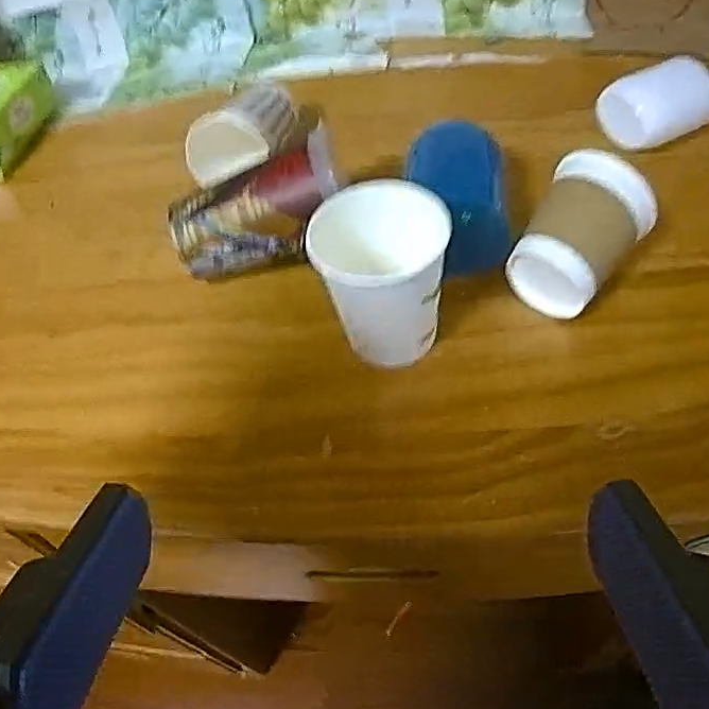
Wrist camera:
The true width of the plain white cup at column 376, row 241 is 0.066 m.
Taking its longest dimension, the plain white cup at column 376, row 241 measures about 0.101 m.
